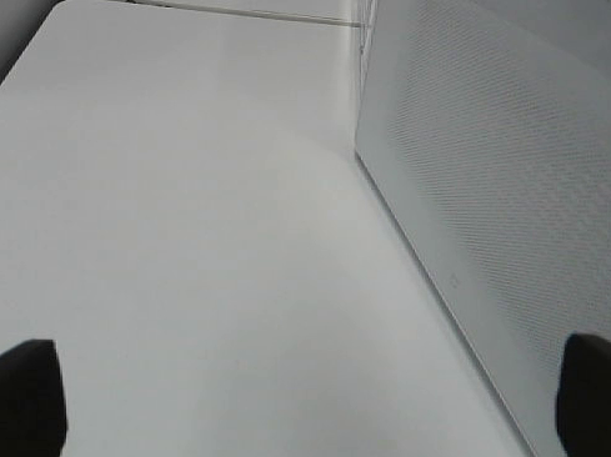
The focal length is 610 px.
farther one between the surface at [80, 84] and the dotted white microwave panel seen at [517, 200] - the surface at [80, 84]
range to the surface at [527, 360] - 35.4 centimeters
depth reading for the surface at [490, 154] - 34.0 centimeters
the surface at [79, 322] z-depth - 40.4 centimeters
